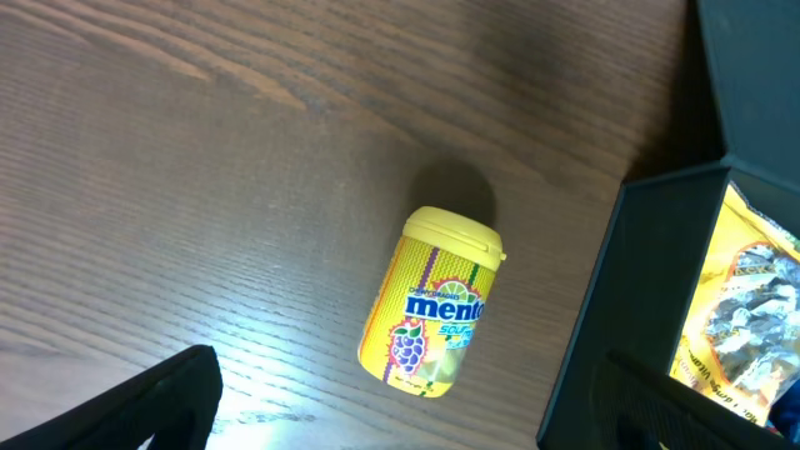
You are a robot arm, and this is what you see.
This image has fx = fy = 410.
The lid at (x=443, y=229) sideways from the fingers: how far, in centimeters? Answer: 2 centimeters right
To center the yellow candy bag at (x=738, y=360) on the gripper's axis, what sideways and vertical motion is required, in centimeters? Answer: 17 centimeters right, 8 centimeters down
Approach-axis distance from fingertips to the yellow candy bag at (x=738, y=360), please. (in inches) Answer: 3 inches
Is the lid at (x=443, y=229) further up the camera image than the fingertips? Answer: yes
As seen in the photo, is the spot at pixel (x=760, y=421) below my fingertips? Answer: yes
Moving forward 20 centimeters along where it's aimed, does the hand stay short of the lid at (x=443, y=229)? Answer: no
